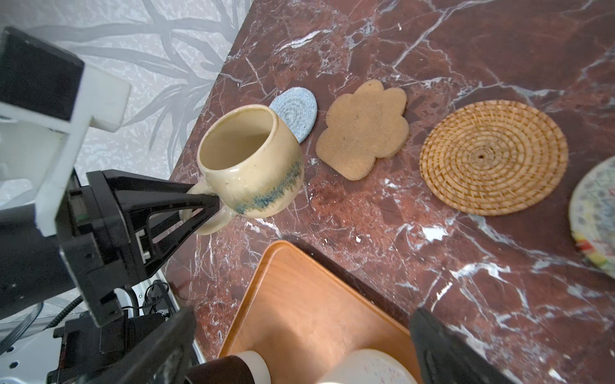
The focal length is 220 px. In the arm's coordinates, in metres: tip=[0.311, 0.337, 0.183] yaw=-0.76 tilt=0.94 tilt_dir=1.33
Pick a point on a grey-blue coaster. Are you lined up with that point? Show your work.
Grey-blue coaster: at (293, 106)
Going straight down, the gripper lands at: (387, 287)
Gap right in the image: about -0.114 m
Gap up in the image: about 0.256 m
Image right, in the arm's axes = (cos(yaw), sin(yaw)) = (cos(-0.76), sin(-0.76)) = (0.725, -0.689)
Image up, in the arm's axes = (-sin(yaw), cos(yaw)) = (0.689, 0.725)
Move = gap right * image right + gap up * image up = -0.114 * (0.725, -0.689) + 0.256 * (0.689, 0.725) = (0.094, 0.264) m
New position = tip + move = (0.311, 0.337) + (0.094, 0.264) = (0.405, 0.601) m
Distance to move = sqrt(0.094^2 + 0.264^2) = 0.280 m
Lined up (within 0.02 m)? 0.280 >= 0.02, so no
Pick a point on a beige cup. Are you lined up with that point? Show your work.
Beige cup: at (250, 172)
Going straight down, the gripper lands at: (387, 287)
Gap right in the image: about -0.063 m
Gap up in the image: about 0.088 m
Image right, in the arm's axes = (cos(yaw), sin(yaw)) = (cos(-0.76), sin(-0.76)) = (0.725, -0.689)
Image up, in the arm's axes = (-sin(yaw), cos(yaw)) = (0.689, 0.725)
Move = gap right * image right + gap up * image up = -0.063 * (0.725, -0.689) + 0.088 * (0.689, 0.725) = (0.015, 0.107) m
New position = tip + move = (0.311, 0.337) + (0.015, 0.107) = (0.326, 0.444) m
Distance to move = sqrt(0.015^2 + 0.107^2) = 0.108 m
Lined up (within 0.02 m)? 0.108 >= 0.02, so no
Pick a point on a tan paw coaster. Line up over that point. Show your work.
Tan paw coaster: at (366, 132)
Going straight down, the gripper lands at: (387, 287)
Gap right in the image: about -0.003 m
Gap up in the image: about 0.171 m
Image right, in the arm's axes = (cos(yaw), sin(yaw)) = (cos(-0.76), sin(-0.76)) = (0.725, -0.689)
Image up, in the arm's axes = (-sin(yaw), cos(yaw)) = (0.689, 0.725)
Move = gap right * image right + gap up * image up = -0.003 * (0.725, -0.689) + 0.171 * (0.689, 0.725) = (0.116, 0.126) m
New position = tip + move = (0.311, 0.337) + (0.116, 0.126) = (0.427, 0.463) m
Distance to move = sqrt(0.116^2 + 0.126^2) = 0.171 m
Lined up before moving (within 0.02 m)? 0.171 >= 0.02, so no
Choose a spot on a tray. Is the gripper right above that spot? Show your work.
Tray: at (304, 319)
Going straight down, the gripper lands at: (387, 287)
Gap right in the image: about -0.103 m
Gap up in the image: about -0.038 m
Image right, in the arm's axes = (cos(yaw), sin(yaw)) = (cos(-0.76), sin(-0.76)) = (0.725, -0.689)
Image up, in the arm's axes = (-sin(yaw), cos(yaw)) = (0.689, 0.725)
Move = gap right * image right + gap up * image up = -0.103 * (0.725, -0.689) + (-0.038) * (0.689, 0.725) = (-0.101, 0.043) m
New position = tip + move = (0.311, 0.337) + (-0.101, 0.043) = (0.210, 0.380) m
Distance to move = sqrt((-0.101)^2 + 0.043^2) = 0.110 m
Lined up (within 0.02 m)? 0.110 >= 0.02, so no
